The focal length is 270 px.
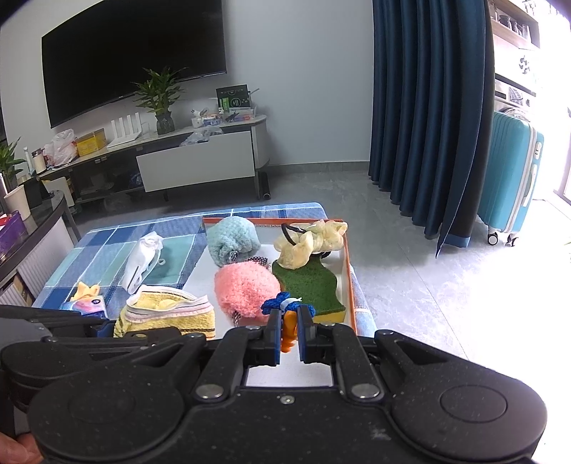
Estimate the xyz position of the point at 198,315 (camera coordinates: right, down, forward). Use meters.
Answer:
(-0.067, 0.049, 0.190)

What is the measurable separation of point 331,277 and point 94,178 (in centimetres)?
170.1

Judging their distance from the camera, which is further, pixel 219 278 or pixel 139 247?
pixel 139 247

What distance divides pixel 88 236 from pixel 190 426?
0.667 metres

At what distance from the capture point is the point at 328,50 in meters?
1.256

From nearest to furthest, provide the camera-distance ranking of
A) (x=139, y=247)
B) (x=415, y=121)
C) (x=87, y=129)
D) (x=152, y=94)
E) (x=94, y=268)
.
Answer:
1. (x=139, y=247)
2. (x=94, y=268)
3. (x=415, y=121)
4. (x=152, y=94)
5. (x=87, y=129)

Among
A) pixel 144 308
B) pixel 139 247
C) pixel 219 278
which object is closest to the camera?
pixel 144 308

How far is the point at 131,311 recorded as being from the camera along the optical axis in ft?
0.510

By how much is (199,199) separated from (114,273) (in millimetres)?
1213

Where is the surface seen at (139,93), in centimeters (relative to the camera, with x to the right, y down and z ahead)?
(-83.8, -88.9, 113.9)

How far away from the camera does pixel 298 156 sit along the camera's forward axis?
5.603ft

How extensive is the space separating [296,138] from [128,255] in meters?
1.439

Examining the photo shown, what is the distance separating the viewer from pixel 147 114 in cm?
136.4

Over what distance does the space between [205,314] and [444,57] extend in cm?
110.8

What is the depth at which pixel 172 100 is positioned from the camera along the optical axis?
1.225 m

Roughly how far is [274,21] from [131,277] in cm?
160.7

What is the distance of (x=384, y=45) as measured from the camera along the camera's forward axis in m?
1.079

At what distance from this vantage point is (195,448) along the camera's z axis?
0.038 m

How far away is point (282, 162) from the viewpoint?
172.9 centimetres

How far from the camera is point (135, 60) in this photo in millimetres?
1088

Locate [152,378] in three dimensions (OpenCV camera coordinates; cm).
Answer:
(-3.4, 3.3, 5.6)

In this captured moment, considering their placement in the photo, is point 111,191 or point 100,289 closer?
point 100,289

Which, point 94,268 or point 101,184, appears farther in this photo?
point 101,184
